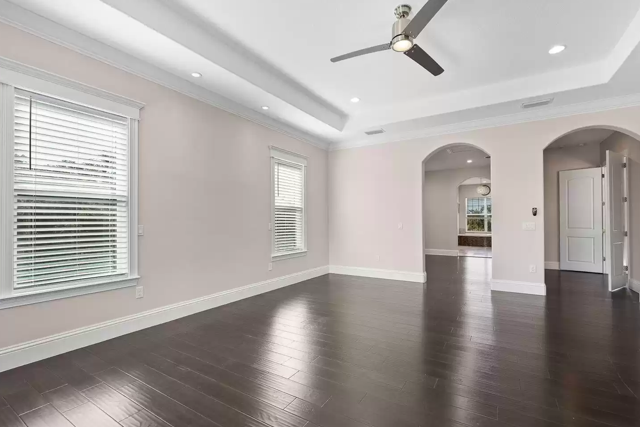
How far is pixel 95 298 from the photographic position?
3.07 metres

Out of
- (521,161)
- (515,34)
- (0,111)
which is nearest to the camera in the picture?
(0,111)

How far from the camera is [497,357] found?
259cm

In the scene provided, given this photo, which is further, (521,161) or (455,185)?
(455,185)

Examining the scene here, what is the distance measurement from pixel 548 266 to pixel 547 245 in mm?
482

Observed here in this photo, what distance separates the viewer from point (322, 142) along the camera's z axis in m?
6.47

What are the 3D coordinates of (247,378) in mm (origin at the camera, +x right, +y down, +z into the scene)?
(-539, 1234, 2339)

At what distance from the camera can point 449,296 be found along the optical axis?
183 inches

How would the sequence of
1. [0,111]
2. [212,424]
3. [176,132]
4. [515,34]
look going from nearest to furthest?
[212,424] < [0,111] < [515,34] < [176,132]

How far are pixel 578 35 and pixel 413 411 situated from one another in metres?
3.94

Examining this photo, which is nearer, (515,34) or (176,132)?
(515,34)

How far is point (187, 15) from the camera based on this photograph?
2991 millimetres

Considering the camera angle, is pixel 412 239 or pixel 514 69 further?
pixel 412 239

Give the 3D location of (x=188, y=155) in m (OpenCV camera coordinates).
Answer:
(-1.63, -0.73, 3.93)

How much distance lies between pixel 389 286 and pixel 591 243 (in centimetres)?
469

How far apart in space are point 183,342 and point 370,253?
3980mm

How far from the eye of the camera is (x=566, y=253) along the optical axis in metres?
6.72

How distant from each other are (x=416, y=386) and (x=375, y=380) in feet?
0.95

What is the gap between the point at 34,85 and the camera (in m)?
2.69

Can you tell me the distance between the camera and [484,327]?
3329mm

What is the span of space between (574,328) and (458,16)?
11.2ft

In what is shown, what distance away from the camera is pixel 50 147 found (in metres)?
2.78

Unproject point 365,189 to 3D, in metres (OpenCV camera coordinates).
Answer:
(0.94, -0.50, 6.30)
